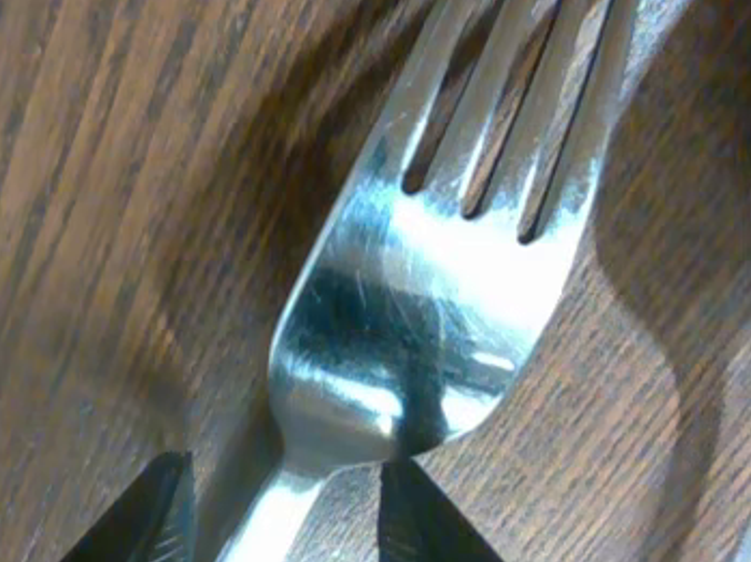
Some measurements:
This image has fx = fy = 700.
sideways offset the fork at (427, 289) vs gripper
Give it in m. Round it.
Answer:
0.02 meters to the right, approximately.
